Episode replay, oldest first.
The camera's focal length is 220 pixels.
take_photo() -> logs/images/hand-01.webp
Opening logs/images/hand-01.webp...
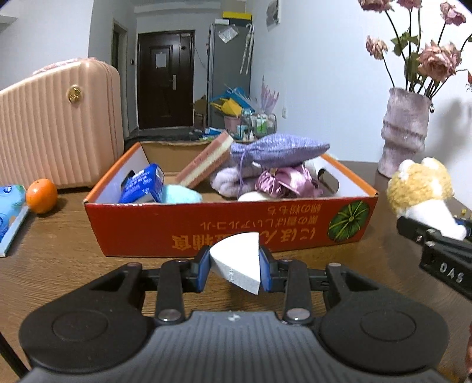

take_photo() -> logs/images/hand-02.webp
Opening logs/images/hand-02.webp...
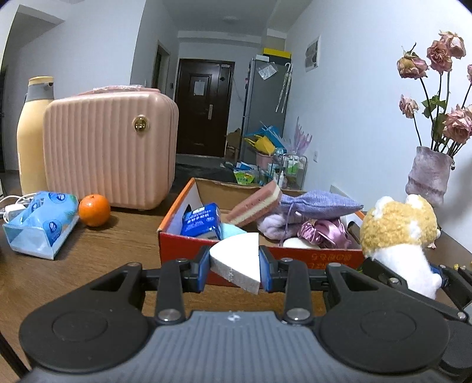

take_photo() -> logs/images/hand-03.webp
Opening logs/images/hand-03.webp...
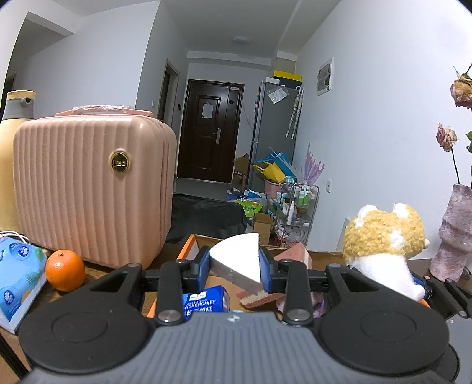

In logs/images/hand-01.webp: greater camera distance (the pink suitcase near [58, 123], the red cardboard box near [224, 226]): the pink suitcase
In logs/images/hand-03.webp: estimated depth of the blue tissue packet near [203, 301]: 0.207 m
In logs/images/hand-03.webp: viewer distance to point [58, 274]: 0.209 m
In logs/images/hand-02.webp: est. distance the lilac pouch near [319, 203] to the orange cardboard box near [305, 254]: 0.103 m
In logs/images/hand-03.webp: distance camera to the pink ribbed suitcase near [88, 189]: 0.256 m
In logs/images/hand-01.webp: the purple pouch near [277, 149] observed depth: 0.265 m
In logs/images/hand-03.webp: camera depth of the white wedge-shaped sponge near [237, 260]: 0.130 m
